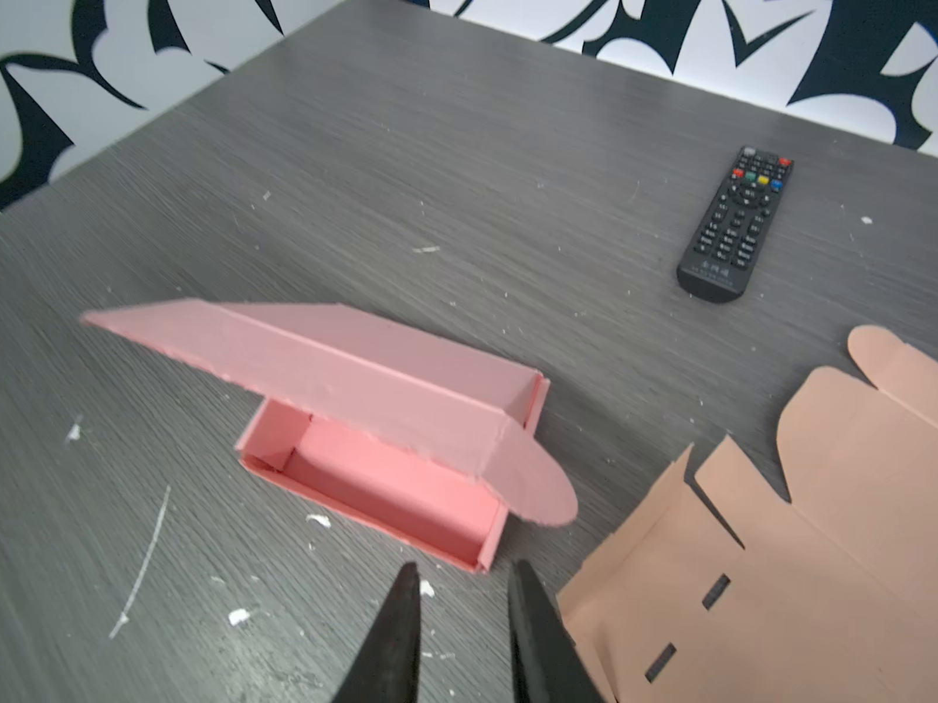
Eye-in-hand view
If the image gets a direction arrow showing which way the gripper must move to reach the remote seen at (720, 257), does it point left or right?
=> Right
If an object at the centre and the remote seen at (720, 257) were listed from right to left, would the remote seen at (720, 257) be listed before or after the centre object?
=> Before
